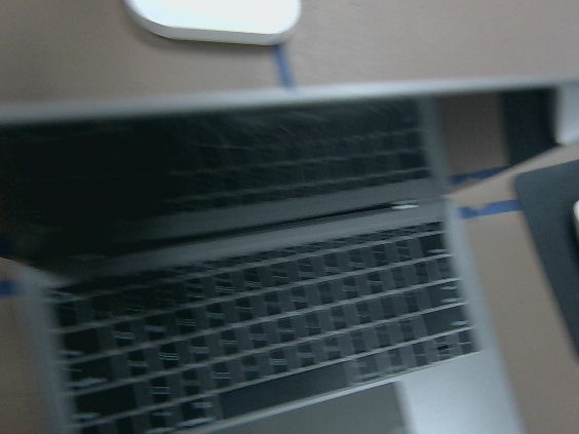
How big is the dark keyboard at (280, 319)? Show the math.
Physical size ≈ 27.4 cm
Edges: (66, 373), (456, 275)
Size in the image = sqrt((456 - 66)^2 + (373 - 275)^2) = 402 px
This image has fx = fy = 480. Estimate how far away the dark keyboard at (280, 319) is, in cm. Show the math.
Distance from the camera = focal length * physical size / size in the image = 480 * 27.4 / 402 = 32.7 cm
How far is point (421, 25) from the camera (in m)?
0.409
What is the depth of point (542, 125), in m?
0.225
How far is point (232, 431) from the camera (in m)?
0.304
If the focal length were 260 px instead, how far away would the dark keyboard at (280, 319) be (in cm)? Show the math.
Distance from the camera = focal length * physical size / size in the image = 260 * 27.4 / 402 = 17.7 cm
